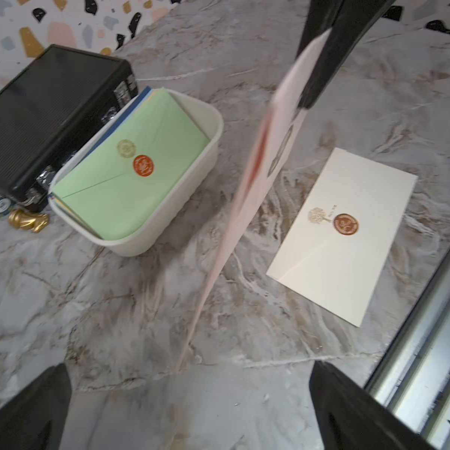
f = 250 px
Operator: how far do I still have to push forward to be even with the storage box at [204, 164]
In millimetres, please. Roughly is fine. Answer in JSON.
Robot: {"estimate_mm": 289}
Operator: distance left right from fingers to the storage box at [204, 164] in millimetres? Roughly is fine. Answer in JSON. Use signs: + is right.
Robot: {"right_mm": 20}
Operator: The storage box at [204, 164]: how far above or below the gripper axis, as the wrist camera sees it in millimetres? Roughly is fine. Answer in JSON. Count down as positive.
Robot: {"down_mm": -11}
